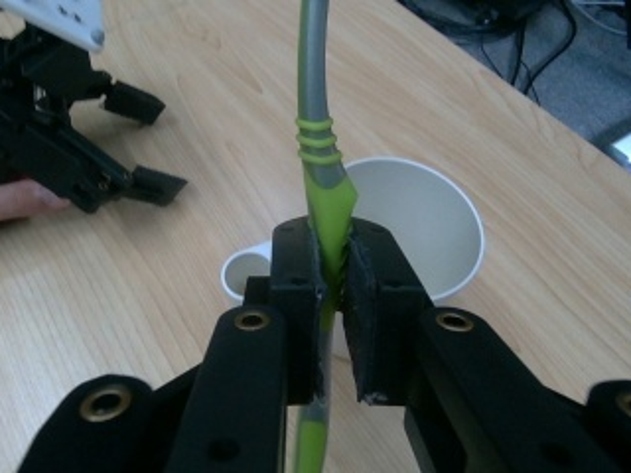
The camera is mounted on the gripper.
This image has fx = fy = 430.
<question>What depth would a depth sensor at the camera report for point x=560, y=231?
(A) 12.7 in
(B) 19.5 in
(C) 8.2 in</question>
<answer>A</answer>
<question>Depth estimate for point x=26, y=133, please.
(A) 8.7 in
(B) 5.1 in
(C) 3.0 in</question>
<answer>A</answer>
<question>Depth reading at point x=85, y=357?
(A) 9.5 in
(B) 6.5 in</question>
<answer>A</answer>
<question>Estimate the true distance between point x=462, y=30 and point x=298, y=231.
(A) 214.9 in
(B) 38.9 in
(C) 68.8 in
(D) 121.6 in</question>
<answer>C</answer>
